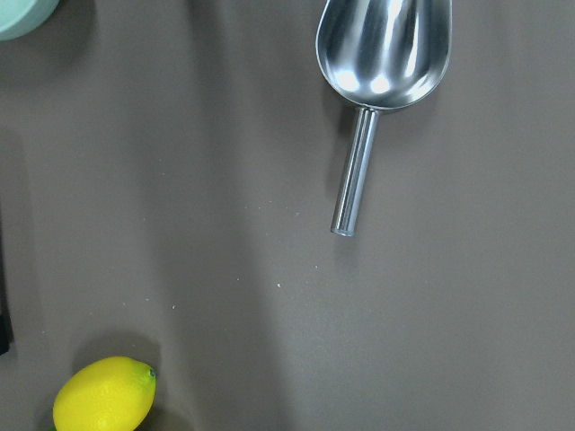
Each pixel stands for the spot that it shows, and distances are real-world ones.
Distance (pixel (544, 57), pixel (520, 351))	25.5 cm
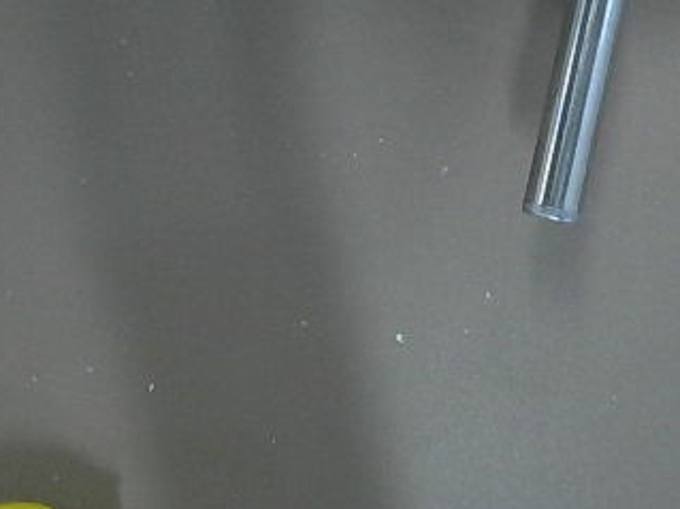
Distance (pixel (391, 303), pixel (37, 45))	16.6 cm
